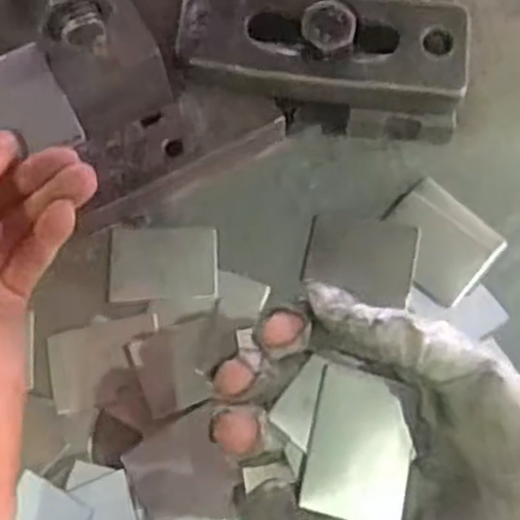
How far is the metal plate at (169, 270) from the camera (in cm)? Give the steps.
Opposite edges: (108, 266), (217, 266)
Real size ~ 4.9 cm
Size in the image = 217 - 108 = 109 px
Focal length ~ 830 px
Distance from the camera = focal length * real size / size in the image = 830 * 4.9 / 109 = 37.3 cm
